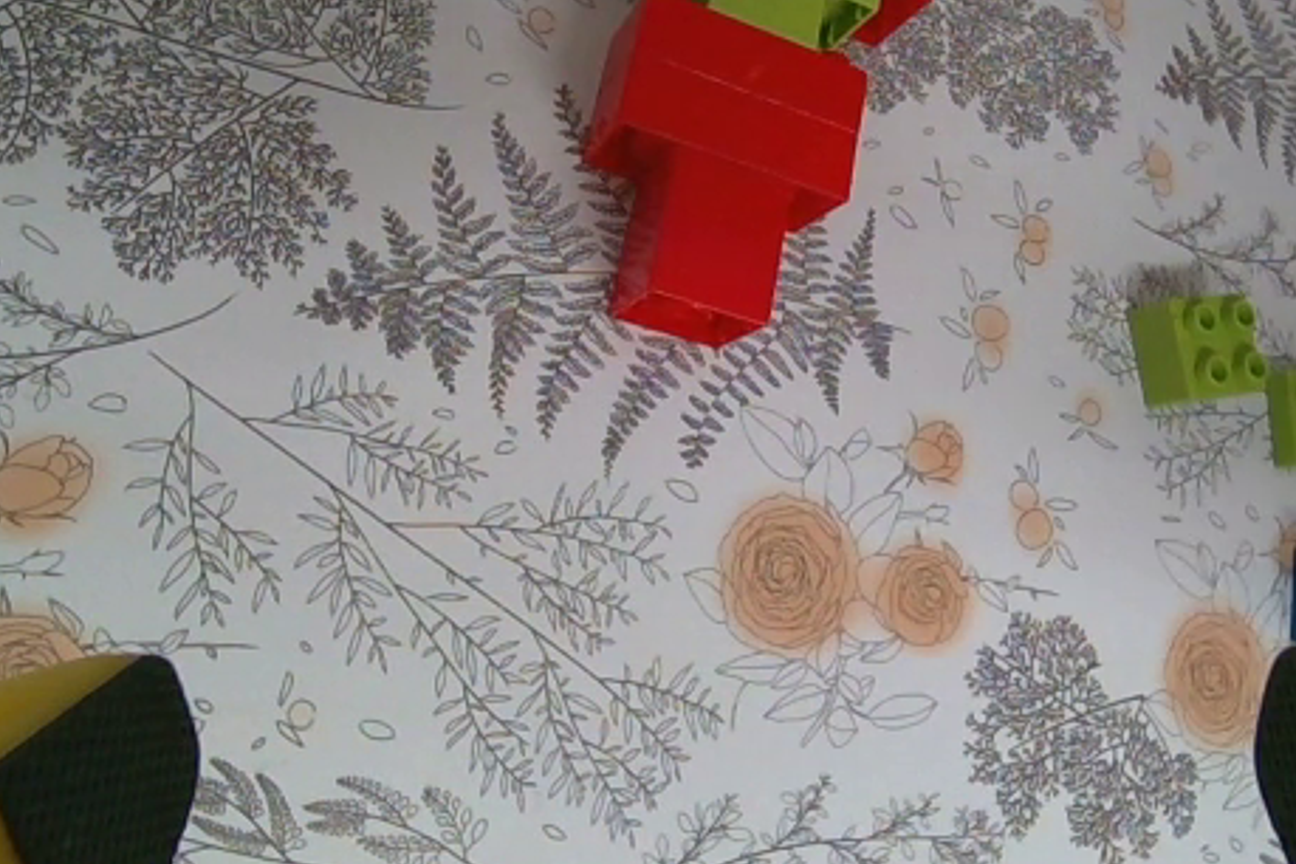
### What distance separates the green brick located at (1190, 340) from the camera? Round it. Tell me briefly.
Estimated at 0.33 metres.

### Before the grasp: does the green brick located at (1190, 340) fit within a 0.09 metres grip aperture?
yes

